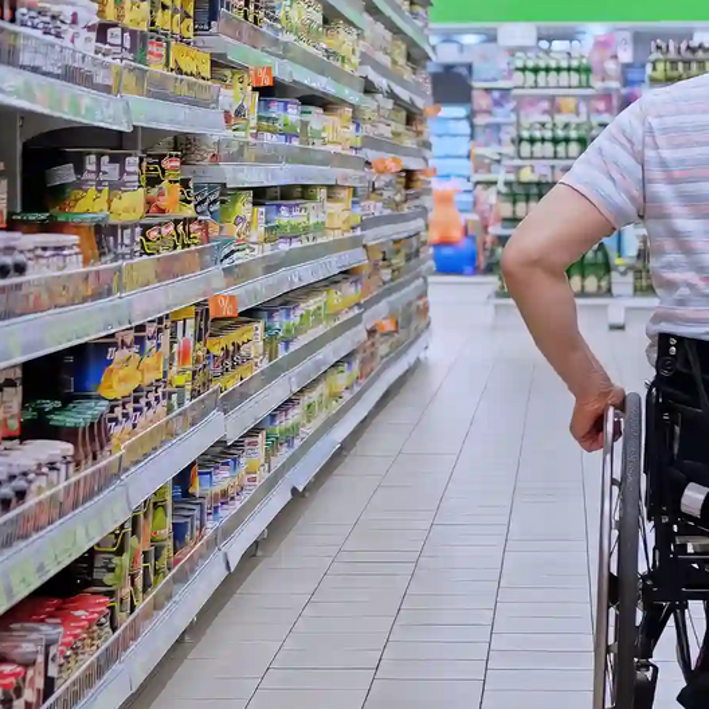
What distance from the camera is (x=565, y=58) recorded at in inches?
569

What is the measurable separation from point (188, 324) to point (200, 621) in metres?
0.88

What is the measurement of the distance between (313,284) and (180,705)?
3383 millimetres

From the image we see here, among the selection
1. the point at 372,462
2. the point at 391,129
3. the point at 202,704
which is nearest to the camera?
the point at 202,704

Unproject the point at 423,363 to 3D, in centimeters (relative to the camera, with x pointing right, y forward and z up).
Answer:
(48, 1036, -6)

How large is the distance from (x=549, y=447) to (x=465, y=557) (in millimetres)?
2202

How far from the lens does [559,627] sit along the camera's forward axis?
4132 mm

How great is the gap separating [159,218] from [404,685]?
1.26m

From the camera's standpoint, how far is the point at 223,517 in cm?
434

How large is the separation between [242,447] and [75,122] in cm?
204

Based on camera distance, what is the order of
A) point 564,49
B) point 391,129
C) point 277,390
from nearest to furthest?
1. point 277,390
2. point 391,129
3. point 564,49

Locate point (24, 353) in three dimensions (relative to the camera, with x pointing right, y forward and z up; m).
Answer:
(-0.54, 2.47, 0.00)

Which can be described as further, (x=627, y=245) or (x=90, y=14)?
(x=627, y=245)

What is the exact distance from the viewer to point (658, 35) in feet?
58.0

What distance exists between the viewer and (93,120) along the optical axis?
284cm

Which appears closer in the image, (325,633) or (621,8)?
(325,633)

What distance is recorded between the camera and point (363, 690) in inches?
142

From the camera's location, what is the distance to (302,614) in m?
4.27

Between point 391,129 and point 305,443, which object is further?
point 391,129

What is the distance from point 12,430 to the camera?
271 centimetres

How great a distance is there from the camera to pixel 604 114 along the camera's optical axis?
1502cm

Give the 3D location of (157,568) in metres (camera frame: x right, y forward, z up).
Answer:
(-0.47, 3.63, -0.51)

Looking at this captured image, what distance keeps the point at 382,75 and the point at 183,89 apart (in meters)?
4.52
